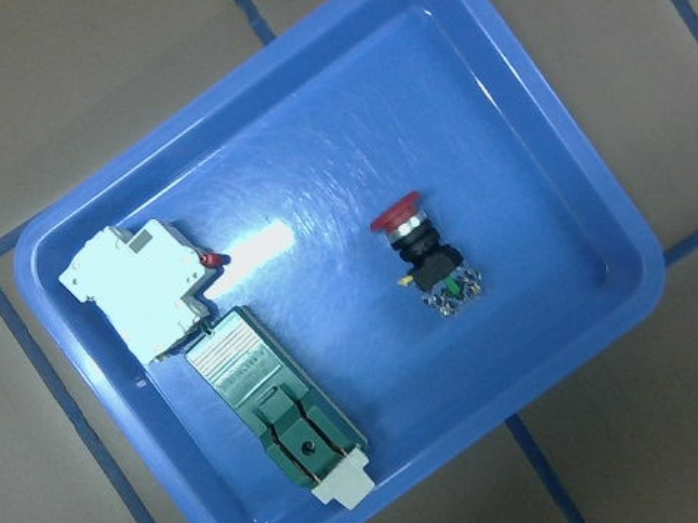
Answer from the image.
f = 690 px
<question>Along the viewing direction, how far away is the surface at column 516, row 0?
[a] 451 mm
[b] 131 mm
[c] 837 mm
[d] 243 mm</question>
<answer>a</answer>
<question>how far away is the surface at column 658, row 73 from the camera in this shot
[a] 451 mm
[b] 157 mm
[c] 223 mm
[d] 317 mm</question>
<answer>a</answer>
<question>In this picture, how far from the camera is the surface at column 154, row 92?
[a] 268 mm
[b] 447 mm</question>
<answer>b</answer>
<question>Checking: how far is the surface at column 177, row 326 from the surface at column 154, row 92?
[a] 78 mm
[b] 40 mm
[c] 153 mm</question>
<answer>c</answer>
<question>If I'm looking through this camera, how far away is the surface at column 267, row 175?
[a] 236 mm
[b] 66 mm
[c] 448 mm
[d] 125 mm</question>
<answer>c</answer>
<question>How far back from the lens is the surface at column 211, row 274?
[a] 734 mm
[b] 2123 mm
[c] 432 mm
[d] 1249 mm</question>
<answer>c</answer>
<question>Give the depth of the surface at column 177, row 326 relative to the camera.
[a] 410 mm
[b] 264 mm</question>
<answer>a</answer>
